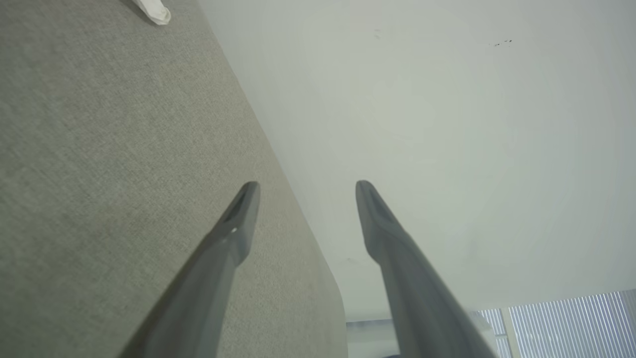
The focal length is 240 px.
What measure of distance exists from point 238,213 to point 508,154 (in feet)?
2.683

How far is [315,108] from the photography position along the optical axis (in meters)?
0.614

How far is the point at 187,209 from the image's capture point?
20.7 centimetres

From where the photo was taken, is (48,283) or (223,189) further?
(223,189)

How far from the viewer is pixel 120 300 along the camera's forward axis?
0.468ft

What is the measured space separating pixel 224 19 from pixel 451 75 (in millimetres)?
524

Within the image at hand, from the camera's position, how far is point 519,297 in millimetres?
1056

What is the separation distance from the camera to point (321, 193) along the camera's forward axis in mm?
770

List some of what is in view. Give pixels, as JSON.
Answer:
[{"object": "garment", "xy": [155, 10]}]

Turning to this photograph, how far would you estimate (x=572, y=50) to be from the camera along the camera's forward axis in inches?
20.09

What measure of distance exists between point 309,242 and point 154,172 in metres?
0.379

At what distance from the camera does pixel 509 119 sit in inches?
24.10

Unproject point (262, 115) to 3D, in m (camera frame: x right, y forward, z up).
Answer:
(-0.138, 0.625, 0.141)

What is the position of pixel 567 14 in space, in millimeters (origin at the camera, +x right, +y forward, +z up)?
(529, 472, 326)

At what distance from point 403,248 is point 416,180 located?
720mm

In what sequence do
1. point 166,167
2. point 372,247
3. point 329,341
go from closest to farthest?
point 372,247 < point 166,167 < point 329,341

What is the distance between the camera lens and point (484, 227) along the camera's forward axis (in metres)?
0.837
